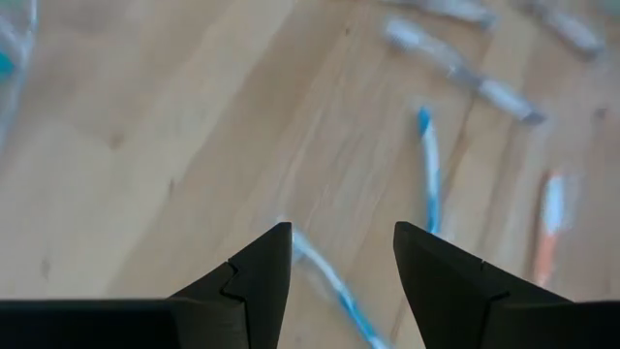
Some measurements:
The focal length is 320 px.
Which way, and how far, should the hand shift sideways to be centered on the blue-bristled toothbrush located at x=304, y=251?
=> left: 1.6 cm
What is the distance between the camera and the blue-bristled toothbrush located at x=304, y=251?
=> 22.5 cm
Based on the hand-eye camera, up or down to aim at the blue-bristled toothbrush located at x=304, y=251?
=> down
